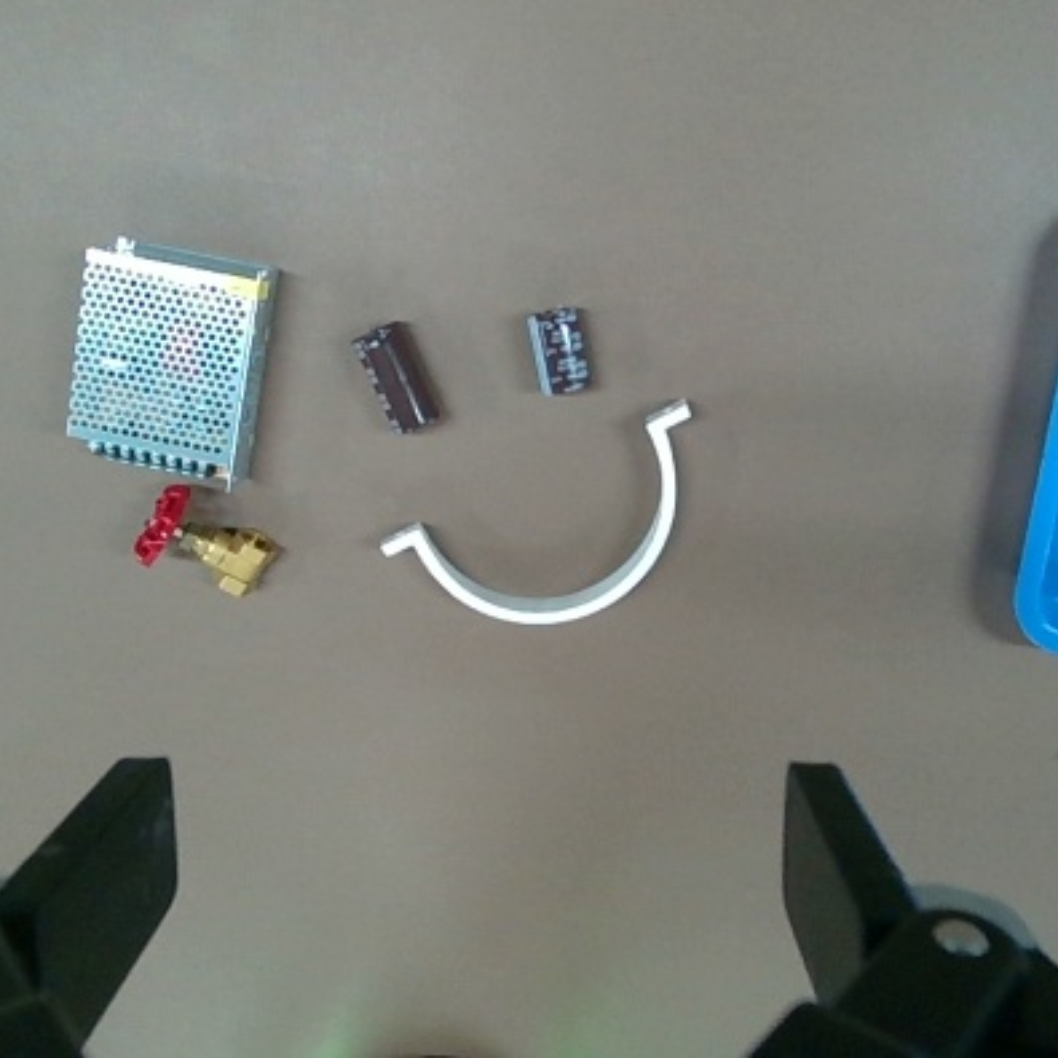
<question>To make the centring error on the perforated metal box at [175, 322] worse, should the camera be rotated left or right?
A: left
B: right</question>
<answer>B</answer>
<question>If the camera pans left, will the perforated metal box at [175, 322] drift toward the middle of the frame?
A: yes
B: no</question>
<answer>A</answer>
